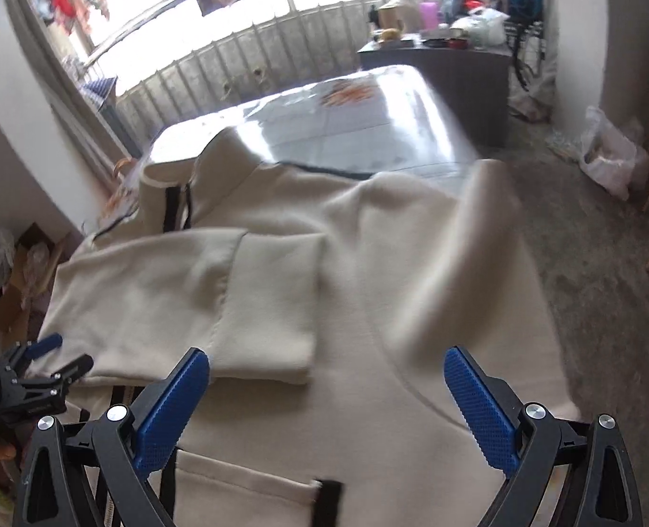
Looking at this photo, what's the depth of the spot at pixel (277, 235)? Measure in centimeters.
21.5 centimeters
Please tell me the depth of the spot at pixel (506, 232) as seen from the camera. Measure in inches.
6.5 inches
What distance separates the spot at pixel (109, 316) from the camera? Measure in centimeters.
20.3 centimeters
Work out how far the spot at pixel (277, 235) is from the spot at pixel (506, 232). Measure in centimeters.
16.2 centimeters
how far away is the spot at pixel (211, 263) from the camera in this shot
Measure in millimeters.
197 millimeters
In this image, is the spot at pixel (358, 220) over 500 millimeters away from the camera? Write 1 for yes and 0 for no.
0
